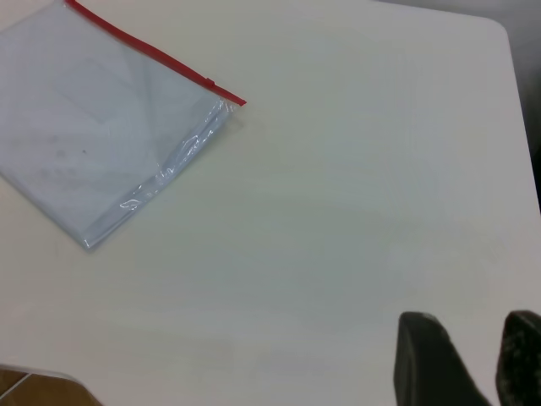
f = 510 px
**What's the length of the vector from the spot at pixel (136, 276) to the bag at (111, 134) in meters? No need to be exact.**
0.17

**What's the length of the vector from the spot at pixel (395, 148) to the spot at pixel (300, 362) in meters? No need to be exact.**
0.27

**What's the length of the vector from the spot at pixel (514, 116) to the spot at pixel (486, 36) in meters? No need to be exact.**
0.14

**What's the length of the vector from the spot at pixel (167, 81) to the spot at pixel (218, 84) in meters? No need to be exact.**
0.06

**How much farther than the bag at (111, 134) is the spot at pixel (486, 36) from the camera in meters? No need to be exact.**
0.12

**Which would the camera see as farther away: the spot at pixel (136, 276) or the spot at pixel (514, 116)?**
spot at pixel (514, 116)

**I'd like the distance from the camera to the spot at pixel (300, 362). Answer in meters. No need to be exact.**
0.46

